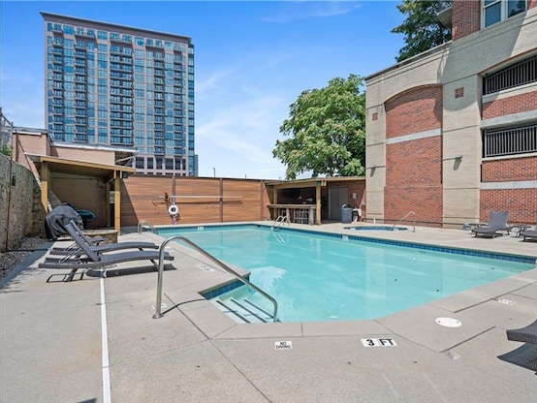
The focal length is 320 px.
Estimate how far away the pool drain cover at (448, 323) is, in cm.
326.6
